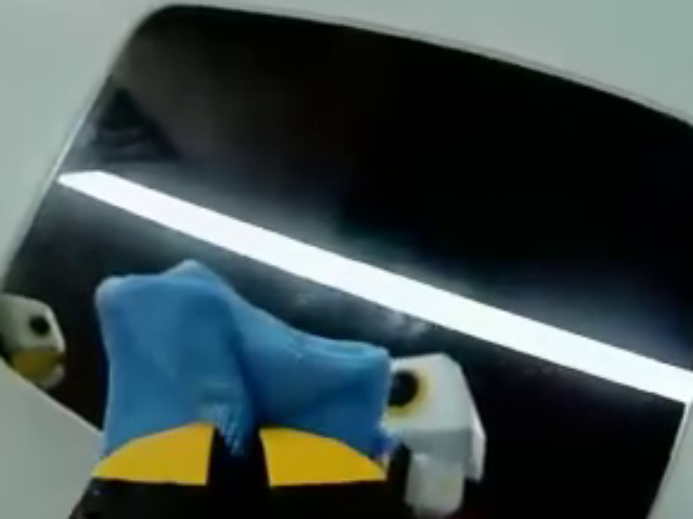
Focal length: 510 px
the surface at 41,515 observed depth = 13.7 centimeters
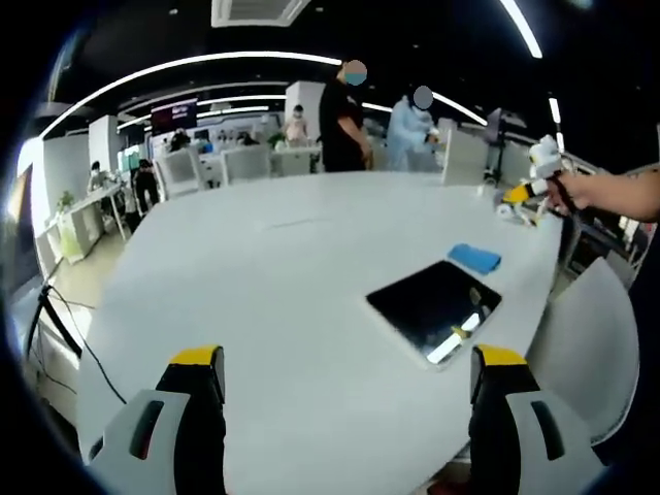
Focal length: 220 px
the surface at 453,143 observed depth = 107.1 centimeters
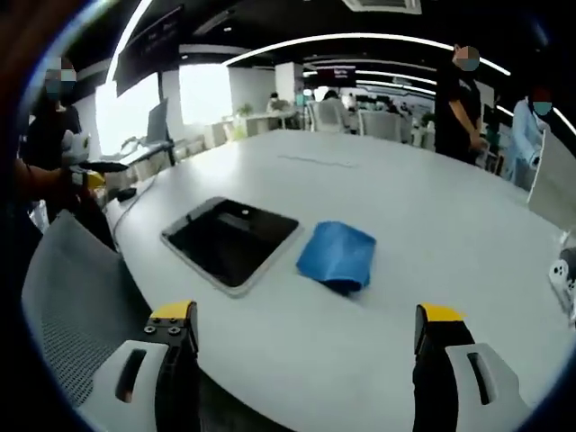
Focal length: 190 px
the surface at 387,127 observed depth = 161.0 centimeters
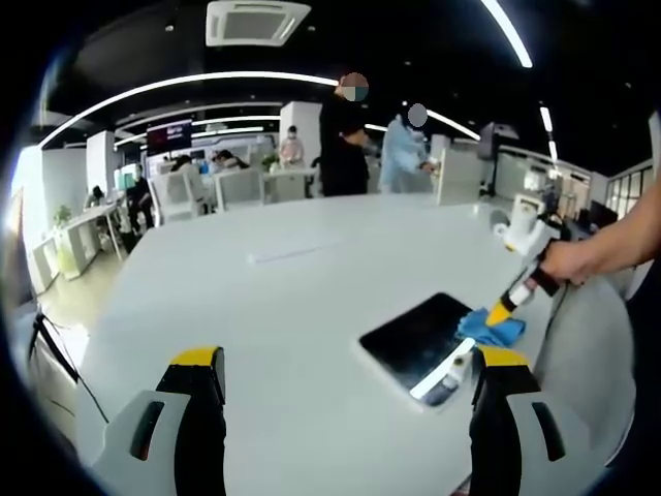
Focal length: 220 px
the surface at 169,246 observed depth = 60.4 centimeters
